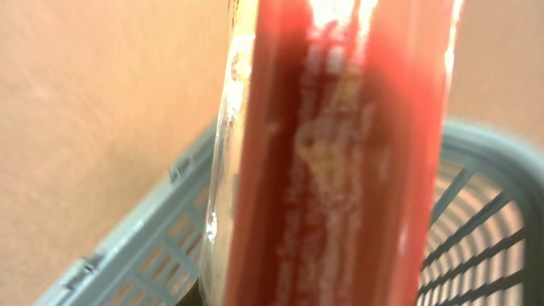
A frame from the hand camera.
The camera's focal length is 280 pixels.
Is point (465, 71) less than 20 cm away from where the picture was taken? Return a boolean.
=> False
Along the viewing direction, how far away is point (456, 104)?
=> 45.9 cm
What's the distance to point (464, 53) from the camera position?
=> 40.0 cm
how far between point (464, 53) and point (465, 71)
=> 2.9 cm
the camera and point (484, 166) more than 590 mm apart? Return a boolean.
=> False
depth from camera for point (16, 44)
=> 26.5 cm
